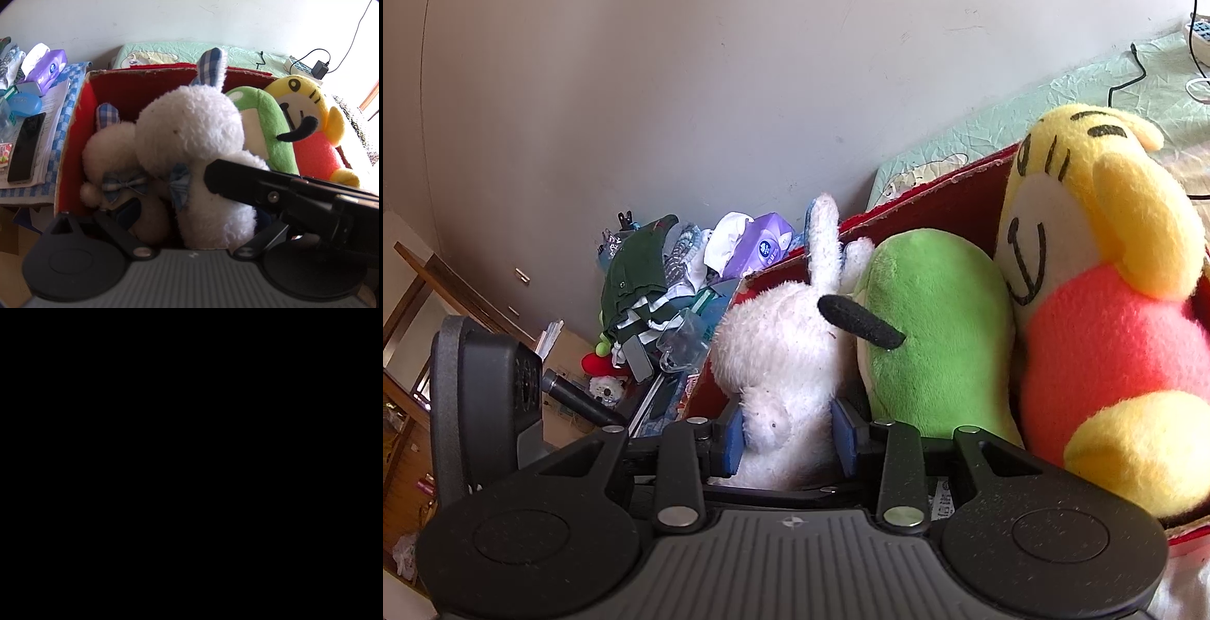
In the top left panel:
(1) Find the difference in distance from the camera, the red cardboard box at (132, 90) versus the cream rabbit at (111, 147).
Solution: 54 mm
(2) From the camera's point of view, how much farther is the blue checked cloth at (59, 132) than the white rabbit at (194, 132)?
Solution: 176 mm
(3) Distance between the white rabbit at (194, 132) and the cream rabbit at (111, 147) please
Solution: 81 mm
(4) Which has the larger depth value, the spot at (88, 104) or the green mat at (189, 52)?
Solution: the green mat at (189, 52)
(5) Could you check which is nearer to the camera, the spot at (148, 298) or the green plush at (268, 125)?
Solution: the spot at (148, 298)
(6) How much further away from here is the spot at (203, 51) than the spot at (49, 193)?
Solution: 258 mm
